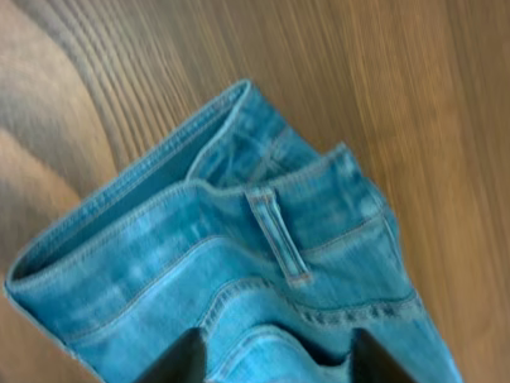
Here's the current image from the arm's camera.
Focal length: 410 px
* **fingertip-to-waistband lateral offset:** 0.062 metres left
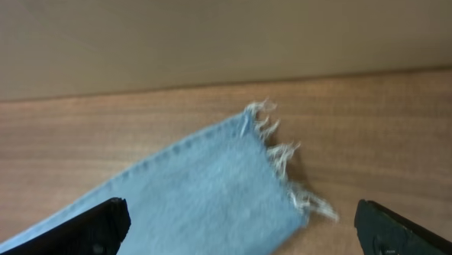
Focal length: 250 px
* **fingertip-to-denim lateral offset:** 0.025 metres left
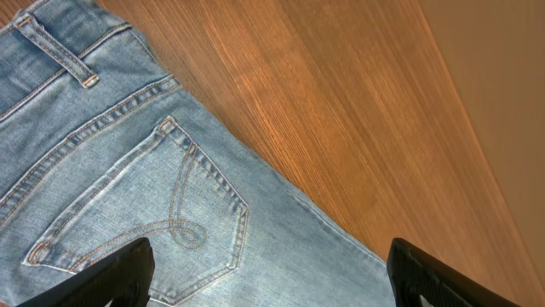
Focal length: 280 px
* **fingertip-to-stitched back pocket lateral offset:** 0.103 metres left
